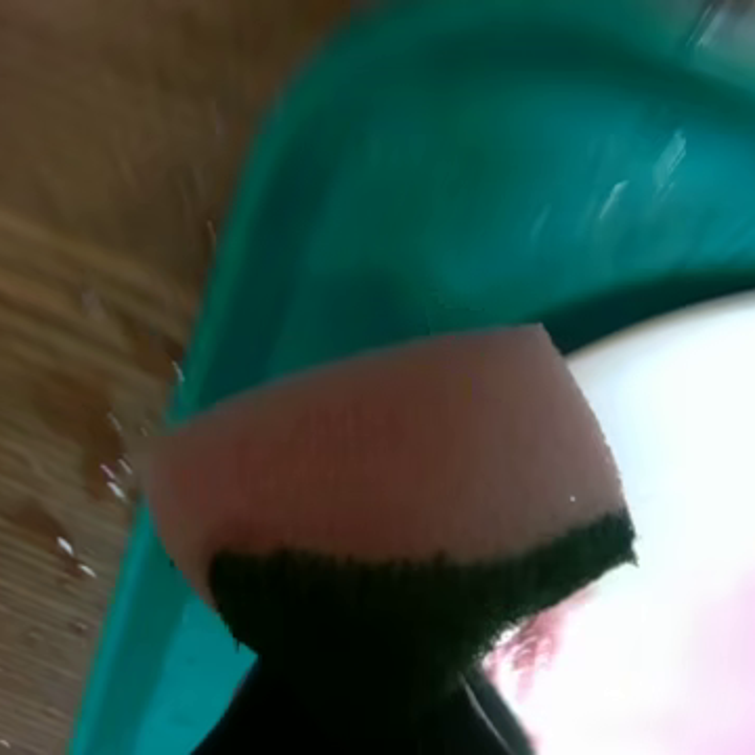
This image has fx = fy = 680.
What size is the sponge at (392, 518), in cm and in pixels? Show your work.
Real size: about 4.6 cm
Edge pixels: (220, 615), (591, 409)
Size in pixels = sqrt((591 - 220)^2 + (615 - 409)^2) = 424 px
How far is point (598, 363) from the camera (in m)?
0.133
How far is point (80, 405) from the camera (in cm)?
15.4
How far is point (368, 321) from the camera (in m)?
0.137
